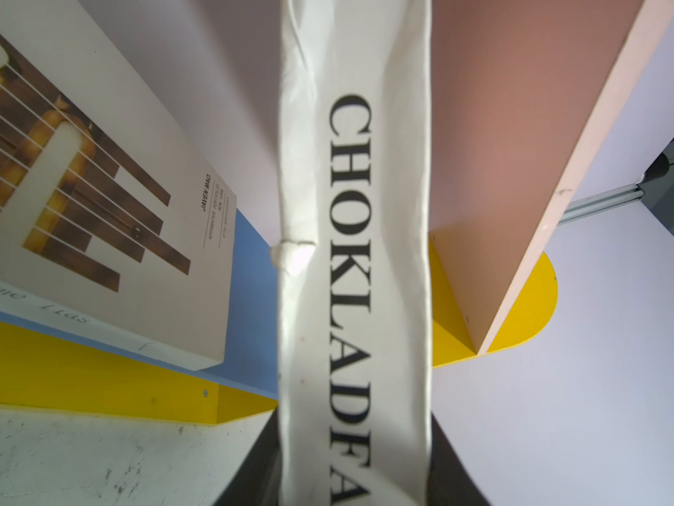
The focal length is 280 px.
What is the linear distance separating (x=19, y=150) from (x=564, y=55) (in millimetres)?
231

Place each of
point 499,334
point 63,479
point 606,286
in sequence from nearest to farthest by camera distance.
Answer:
point 63,479, point 499,334, point 606,286

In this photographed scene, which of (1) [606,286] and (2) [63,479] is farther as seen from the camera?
(1) [606,286]

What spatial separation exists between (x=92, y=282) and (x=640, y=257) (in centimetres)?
90.1

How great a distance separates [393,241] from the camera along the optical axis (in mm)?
63

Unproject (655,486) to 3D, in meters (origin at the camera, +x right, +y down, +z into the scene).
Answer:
(0.520, 0.356, 0.433)

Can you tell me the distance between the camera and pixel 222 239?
27.5 centimetres

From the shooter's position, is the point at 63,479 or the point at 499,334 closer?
the point at 63,479

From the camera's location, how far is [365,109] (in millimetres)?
65

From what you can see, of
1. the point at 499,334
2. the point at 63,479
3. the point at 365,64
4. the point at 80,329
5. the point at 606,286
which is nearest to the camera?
the point at 365,64

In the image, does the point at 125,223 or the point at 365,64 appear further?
the point at 125,223

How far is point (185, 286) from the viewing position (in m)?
0.213

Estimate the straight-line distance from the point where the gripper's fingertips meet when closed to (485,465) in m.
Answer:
0.591

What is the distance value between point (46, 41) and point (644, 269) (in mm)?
926

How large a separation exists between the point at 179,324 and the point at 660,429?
75.5 cm

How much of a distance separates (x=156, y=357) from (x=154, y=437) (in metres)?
0.222

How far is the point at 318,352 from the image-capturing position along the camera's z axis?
0.216 ft

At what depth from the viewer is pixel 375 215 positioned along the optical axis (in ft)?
0.211

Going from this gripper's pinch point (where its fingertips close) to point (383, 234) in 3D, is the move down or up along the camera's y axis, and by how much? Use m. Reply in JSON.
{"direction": "up", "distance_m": 0.053}

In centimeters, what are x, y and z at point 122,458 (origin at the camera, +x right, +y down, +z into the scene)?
(-21.9, 19.8, 30.9)

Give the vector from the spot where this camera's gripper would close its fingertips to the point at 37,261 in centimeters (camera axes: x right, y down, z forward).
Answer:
(-13.5, -4.6, 3.6)

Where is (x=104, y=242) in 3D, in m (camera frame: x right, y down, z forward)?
(-0.126, -0.006, 0.163)

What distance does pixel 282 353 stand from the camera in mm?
68

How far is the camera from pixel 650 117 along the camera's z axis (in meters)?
0.485

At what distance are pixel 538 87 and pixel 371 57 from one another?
10.2cm

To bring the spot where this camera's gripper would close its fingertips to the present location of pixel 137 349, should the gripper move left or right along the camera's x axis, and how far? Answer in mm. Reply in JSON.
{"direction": "left", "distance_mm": 130}

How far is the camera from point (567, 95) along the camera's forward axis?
0.104 metres
